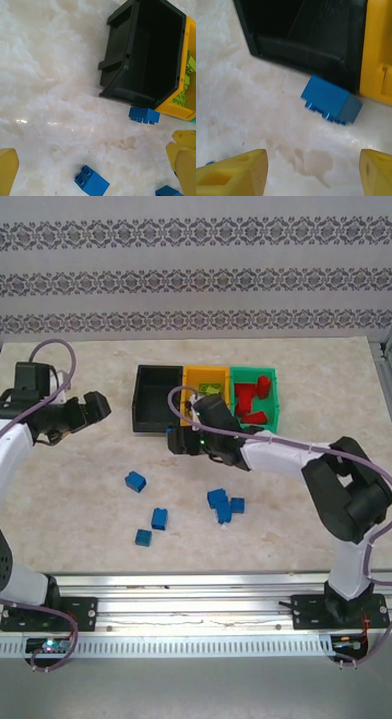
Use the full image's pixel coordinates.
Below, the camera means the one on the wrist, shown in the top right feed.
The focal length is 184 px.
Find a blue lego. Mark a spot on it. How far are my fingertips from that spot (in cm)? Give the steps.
Where the fingertips would meet: pixel (313, 158), depth ≈ 9.3 cm
Blue lego: pixel (331, 99), depth ≈ 12.3 cm
Ahead = object depth - fingertip depth = 12.3 - 9.3 = 3.0 cm
Right of the fingertips ≈ 1.2 cm
Down from the fingertips ≈ -2.9 cm
Straight-line distance = sqrt(ahead^2 + right^2 + down^2) = sqrt(3.0^2 + 1.2^2 + (-2.9)^2) = 4.3 cm
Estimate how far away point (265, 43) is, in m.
0.171
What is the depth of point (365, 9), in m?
0.097
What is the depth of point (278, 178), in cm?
17.7
